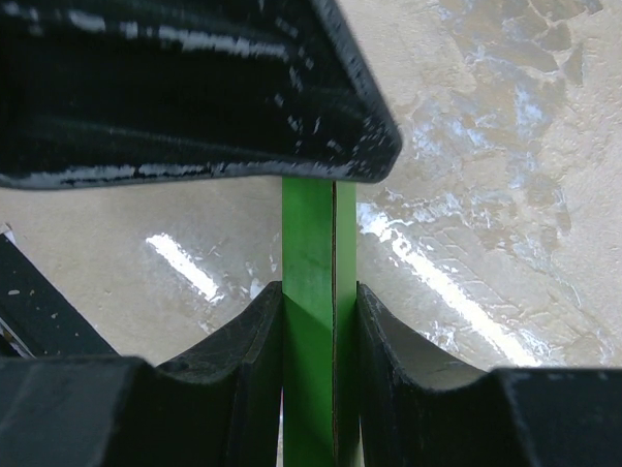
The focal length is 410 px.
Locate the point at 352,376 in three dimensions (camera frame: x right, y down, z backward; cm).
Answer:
(1.3, 4.5, -12.5)

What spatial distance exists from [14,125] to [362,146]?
0.060 m

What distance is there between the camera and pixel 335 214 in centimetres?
12.2

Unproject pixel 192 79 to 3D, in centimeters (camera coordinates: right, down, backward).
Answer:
(-2.0, -2.6, -6.8)

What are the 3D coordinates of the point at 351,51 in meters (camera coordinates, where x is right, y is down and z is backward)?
(0.007, -0.032, -0.071)

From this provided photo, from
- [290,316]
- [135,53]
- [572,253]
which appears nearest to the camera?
[135,53]

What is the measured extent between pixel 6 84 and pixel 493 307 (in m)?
0.203

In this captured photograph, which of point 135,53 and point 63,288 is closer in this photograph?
point 135,53

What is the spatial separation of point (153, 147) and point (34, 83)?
19 mm

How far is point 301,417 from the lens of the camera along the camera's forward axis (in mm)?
120

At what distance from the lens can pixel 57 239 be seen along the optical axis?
0.725 ft

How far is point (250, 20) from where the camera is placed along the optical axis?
2.55 inches

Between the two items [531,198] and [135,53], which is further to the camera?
[531,198]

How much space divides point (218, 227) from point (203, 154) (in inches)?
5.64

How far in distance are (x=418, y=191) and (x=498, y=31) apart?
0.099 metres

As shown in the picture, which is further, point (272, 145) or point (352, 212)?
point (352, 212)

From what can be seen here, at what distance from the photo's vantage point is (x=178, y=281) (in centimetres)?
21.3

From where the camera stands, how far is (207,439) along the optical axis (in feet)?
0.176

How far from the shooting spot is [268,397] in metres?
0.089

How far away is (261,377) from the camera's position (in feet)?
0.264

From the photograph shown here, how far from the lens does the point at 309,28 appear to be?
0.067 m

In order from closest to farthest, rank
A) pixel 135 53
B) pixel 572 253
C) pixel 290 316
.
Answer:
pixel 135 53 < pixel 290 316 < pixel 572 253

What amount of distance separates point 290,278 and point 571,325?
156mm
